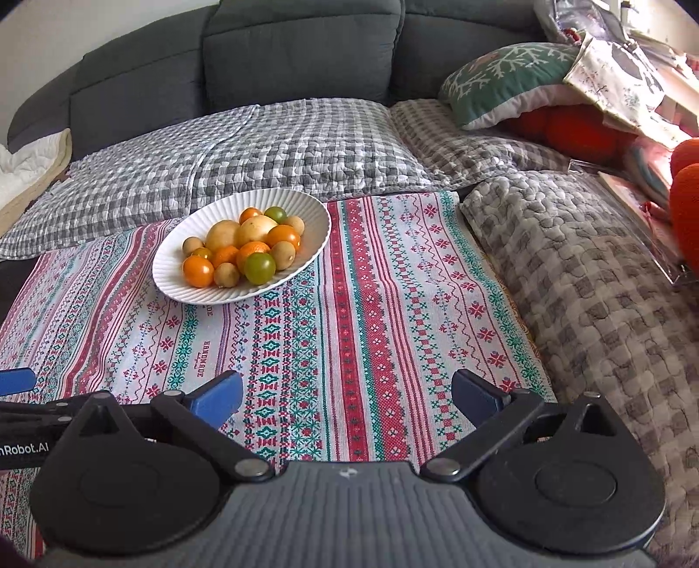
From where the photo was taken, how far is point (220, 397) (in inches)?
4.20

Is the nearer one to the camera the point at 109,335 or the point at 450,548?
the point at 450,548

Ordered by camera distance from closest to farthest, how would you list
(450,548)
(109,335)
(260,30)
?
(450,548) < (109,335) < (260,30)

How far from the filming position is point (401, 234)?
0.385 m

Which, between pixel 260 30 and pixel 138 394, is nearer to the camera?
pixel 138 394

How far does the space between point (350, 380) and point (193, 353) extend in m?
0.158

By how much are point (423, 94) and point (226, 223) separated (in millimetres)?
715

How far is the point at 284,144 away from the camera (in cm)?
49.1

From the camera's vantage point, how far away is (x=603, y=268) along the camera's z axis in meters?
0.238

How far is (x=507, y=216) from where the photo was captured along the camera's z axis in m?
0.348

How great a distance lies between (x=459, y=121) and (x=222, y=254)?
0.436 m

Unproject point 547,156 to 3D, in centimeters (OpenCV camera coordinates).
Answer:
(32.9, -22.9, 42.2)

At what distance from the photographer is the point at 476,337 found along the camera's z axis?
0.274 meters

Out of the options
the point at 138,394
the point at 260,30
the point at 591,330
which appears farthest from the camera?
the point at 260,30

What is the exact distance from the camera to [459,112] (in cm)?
47.1

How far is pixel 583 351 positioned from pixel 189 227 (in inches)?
18.13

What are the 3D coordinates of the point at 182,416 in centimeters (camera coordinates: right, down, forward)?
(-4.3, 3.1, 7.3)

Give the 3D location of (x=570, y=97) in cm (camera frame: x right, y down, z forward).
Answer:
(37.7, -33.5, 37.1)

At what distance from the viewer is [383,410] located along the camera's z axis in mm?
232

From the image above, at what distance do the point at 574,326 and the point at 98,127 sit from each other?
4.374 feet

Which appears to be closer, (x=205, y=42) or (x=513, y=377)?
(x=513, y=377)

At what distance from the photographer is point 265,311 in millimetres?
314

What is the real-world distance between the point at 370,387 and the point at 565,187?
352 millimetres
